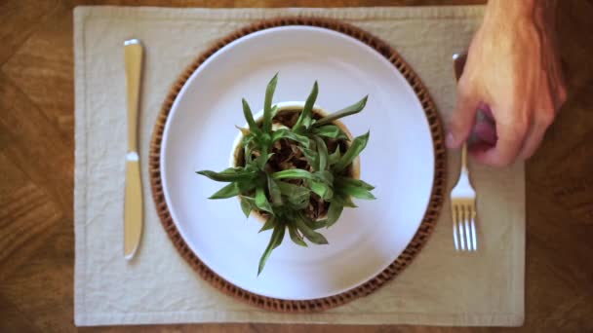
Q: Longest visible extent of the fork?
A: 8.2 in
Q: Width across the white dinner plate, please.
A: 10.9 in
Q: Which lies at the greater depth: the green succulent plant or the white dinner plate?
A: The white dinner plate
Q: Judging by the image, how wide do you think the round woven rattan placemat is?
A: 12.1 in
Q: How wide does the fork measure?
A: 1.0 in
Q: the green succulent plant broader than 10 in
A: No
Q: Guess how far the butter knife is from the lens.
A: 32.1 in
